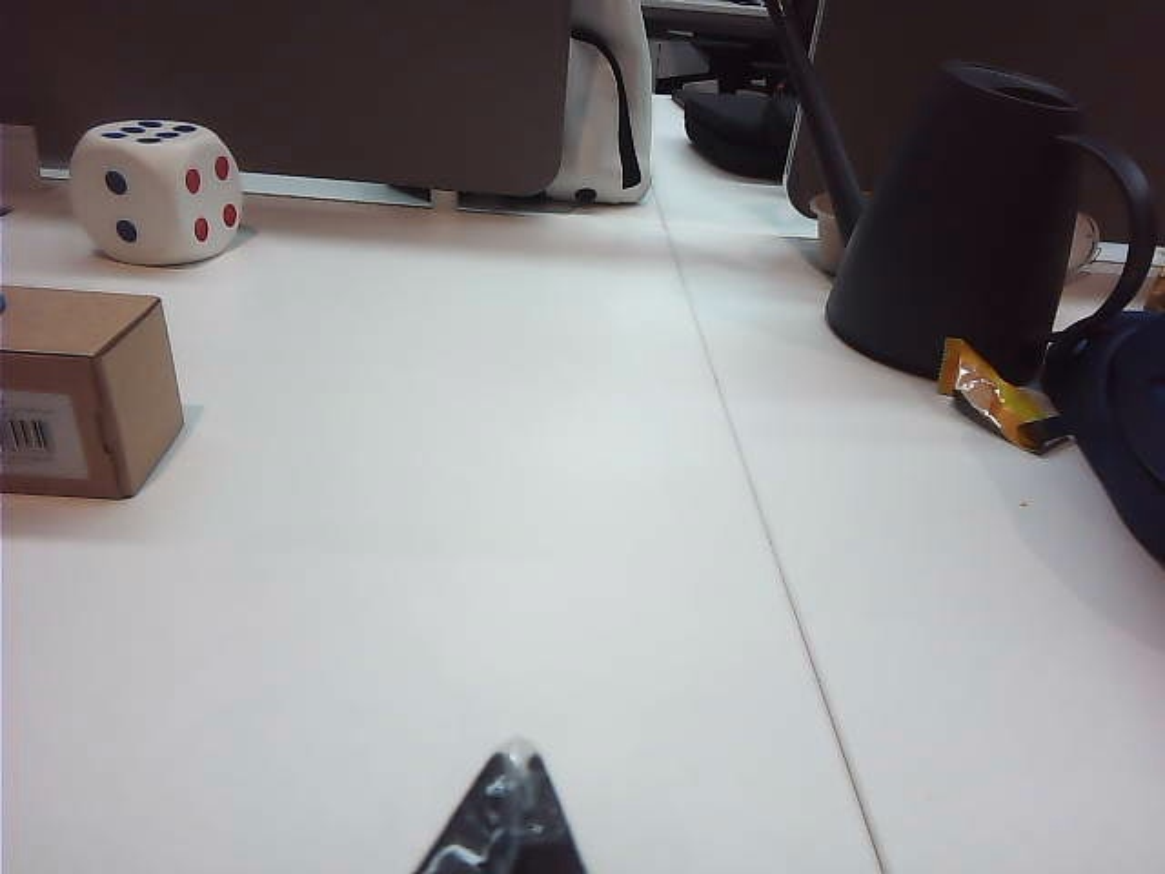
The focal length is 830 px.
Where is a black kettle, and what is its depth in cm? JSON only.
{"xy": [976, 219], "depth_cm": 48.4}
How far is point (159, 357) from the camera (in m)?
0.374
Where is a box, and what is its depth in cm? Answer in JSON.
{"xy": [82, 394], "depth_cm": 32.8}
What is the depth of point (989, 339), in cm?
50.4
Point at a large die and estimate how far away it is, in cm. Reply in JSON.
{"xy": [157, 188], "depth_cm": 53.8}
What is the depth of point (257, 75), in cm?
66.2
